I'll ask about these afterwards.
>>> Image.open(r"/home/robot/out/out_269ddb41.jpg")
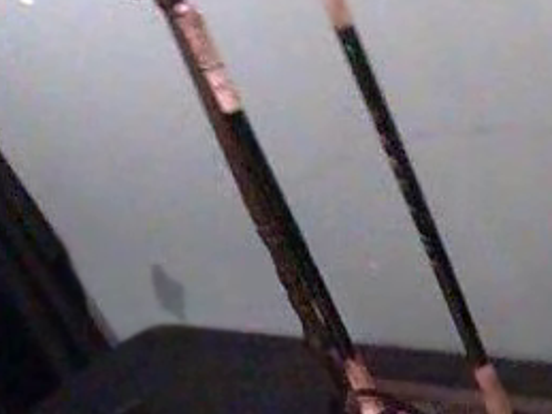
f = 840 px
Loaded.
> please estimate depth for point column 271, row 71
Around 624 millimetres.
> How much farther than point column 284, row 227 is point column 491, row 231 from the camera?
Around 159 millimetres.
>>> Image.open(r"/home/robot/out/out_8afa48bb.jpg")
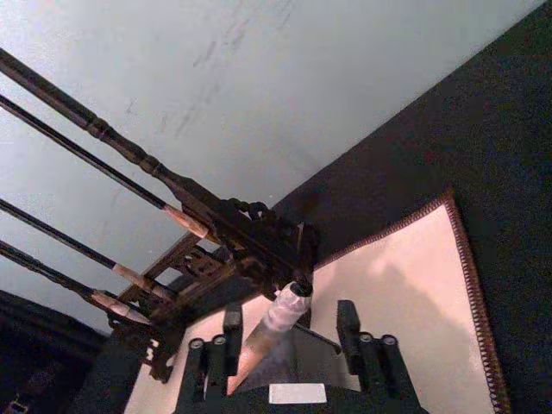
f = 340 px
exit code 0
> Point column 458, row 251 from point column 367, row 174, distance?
Around 146 millimetres.
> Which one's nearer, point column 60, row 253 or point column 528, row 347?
Point column 528, row 347.
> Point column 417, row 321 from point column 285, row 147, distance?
Around 266 millimetres.
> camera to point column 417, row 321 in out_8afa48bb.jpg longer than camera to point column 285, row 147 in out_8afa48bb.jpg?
No.
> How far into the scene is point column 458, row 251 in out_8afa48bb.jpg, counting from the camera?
Around 190 millimetres.
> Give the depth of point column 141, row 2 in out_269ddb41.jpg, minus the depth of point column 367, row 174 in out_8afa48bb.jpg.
369 millimetres.
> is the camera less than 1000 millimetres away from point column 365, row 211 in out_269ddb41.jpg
Yes.
